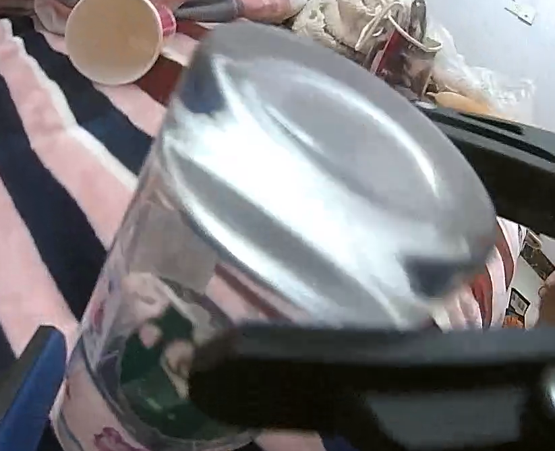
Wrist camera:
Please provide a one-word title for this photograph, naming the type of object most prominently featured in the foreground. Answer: Container
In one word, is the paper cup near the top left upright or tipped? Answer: Tipped
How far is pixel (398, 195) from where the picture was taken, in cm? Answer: 5.3 cm
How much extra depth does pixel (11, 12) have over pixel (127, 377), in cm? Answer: 31.3 cm
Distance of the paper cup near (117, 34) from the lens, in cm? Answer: 28.1 cm
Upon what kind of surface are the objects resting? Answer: A striped fabric
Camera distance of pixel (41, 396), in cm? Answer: 8.2 cm
